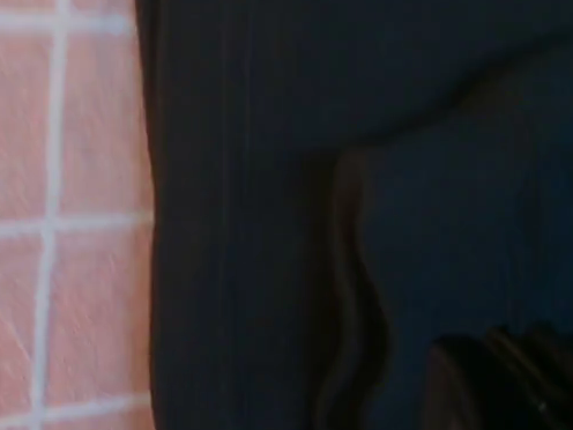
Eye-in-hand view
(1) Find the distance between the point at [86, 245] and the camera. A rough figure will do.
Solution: 203 mm
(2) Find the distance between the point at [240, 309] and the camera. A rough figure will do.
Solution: 226 mm
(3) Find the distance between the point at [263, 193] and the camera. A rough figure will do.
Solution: 225 mm
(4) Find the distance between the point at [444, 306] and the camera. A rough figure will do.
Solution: 256 mm
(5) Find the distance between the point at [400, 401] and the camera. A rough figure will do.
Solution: 251 mm
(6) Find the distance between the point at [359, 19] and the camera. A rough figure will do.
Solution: 232 mm
